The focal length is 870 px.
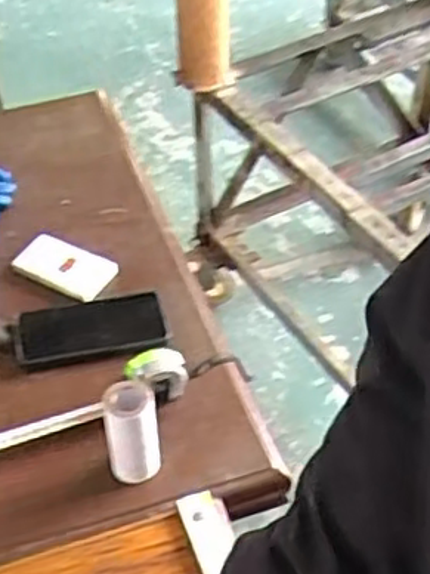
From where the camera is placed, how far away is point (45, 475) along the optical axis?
0.799m

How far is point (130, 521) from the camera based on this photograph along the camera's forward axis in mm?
761

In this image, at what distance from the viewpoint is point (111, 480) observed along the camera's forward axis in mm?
804

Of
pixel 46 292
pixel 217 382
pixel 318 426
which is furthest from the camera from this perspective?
pixel 318 426

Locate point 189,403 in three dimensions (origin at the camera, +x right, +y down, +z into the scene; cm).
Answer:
(-2.5, 11.4, 84.7)

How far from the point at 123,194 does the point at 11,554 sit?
48.5cm

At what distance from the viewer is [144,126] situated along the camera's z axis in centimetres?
250.3

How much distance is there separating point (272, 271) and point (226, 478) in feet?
3.834

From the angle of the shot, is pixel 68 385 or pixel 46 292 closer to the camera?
pixel 68 385

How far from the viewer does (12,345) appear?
0.889 m

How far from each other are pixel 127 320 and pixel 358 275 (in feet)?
3.904

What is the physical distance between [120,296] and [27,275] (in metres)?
0.107

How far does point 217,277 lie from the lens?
1.876 m

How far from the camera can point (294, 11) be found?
111.69 inches

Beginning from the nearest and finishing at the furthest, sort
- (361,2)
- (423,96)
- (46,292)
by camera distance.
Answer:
(46,292) → (423,96) → (361,2)

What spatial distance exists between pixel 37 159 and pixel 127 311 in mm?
300

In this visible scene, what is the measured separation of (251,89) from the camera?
1669 millimetres

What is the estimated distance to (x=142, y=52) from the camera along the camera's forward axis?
2.798 meters

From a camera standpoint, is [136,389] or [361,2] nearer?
[136,389]

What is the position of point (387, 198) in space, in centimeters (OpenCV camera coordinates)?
(26.6, -13.5, 134.8)

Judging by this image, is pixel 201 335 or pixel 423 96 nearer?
pixel 201 335

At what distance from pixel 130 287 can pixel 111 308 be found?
0.040 meters

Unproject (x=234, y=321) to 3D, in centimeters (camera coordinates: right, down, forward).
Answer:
(4.2, 7.7, 191.4)
